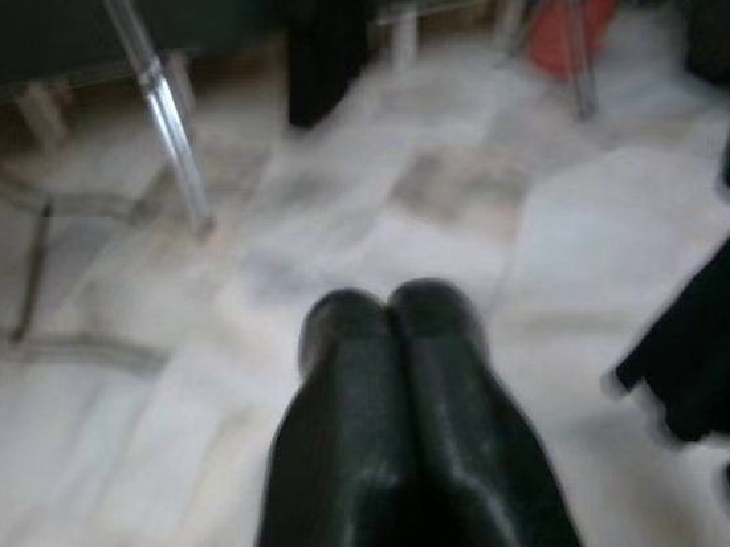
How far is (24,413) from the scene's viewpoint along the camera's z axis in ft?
2.88

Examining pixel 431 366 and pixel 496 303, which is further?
pixel 496 303

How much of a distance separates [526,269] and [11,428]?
0.96 metres

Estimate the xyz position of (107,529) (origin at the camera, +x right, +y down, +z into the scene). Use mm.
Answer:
(-376, 375, 762)

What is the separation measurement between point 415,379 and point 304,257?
105.1 centimetres

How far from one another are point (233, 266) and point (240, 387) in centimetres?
29.7

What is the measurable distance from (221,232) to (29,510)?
0.63 metres

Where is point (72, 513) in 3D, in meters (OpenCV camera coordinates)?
(-0.439, 0.360, 0.778)

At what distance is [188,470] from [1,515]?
0.28 metres

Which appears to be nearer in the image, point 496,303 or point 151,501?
point 151,501

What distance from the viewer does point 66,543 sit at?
2.470 ft

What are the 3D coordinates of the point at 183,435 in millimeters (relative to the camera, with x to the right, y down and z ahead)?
(-293, 261, 847)

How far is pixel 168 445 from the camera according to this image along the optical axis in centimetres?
83.7

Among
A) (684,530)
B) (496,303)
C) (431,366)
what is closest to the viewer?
(431,366)

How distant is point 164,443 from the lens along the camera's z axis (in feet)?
2.76

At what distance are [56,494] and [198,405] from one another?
24.2 centimetres

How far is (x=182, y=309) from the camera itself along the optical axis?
102.5cm

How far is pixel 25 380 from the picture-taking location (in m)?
0.92

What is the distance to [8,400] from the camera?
0.90 m

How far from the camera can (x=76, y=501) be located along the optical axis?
788 millimetres

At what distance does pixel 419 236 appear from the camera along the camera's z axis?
3.742 feet

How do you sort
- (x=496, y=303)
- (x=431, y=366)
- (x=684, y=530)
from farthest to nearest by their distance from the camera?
1. (x=496, y=303)
2. (x=684, y=530)
3. (x=431, y=366)
